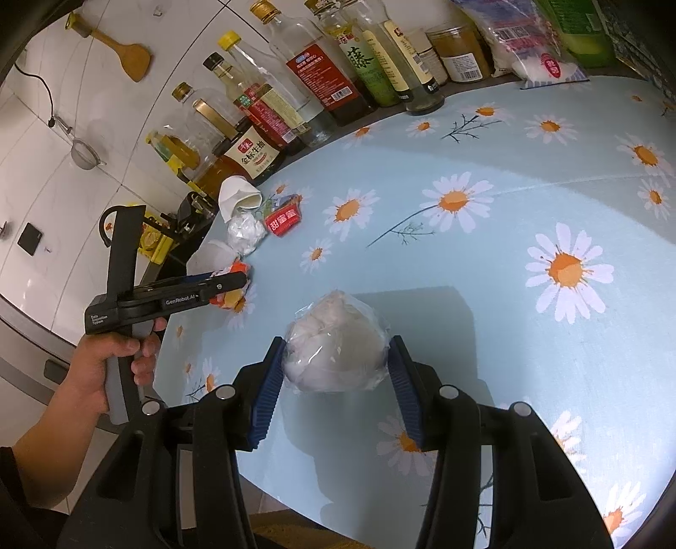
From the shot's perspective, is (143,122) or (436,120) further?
(143,122)

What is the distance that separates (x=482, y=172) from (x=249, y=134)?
38.5cm

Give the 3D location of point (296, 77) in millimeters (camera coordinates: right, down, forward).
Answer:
(-58, -306, 299)

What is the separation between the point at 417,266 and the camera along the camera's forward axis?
170 mm

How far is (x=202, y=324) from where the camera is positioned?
0.329 m

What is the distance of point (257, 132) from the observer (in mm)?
395

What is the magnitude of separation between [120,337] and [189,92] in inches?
16.33

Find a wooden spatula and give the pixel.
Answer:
(126,55)

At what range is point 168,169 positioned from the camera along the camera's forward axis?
601 mm

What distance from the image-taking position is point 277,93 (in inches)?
11.72

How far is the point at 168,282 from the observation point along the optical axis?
0.249 metres

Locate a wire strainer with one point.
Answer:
[83, 152]

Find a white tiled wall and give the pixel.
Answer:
[38,139]

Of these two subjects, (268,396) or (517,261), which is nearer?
(268,396)

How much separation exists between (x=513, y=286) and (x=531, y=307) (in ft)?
0.057

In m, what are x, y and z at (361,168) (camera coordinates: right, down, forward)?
(0.029, -0.125, 0.271)

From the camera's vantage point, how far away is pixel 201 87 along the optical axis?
35.2 centimetres

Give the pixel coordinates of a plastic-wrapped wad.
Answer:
(335, 352)

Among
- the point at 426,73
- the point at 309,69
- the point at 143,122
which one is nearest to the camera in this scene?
the point at 426,73

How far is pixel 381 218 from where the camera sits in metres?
0.213

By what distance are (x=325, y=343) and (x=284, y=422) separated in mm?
114
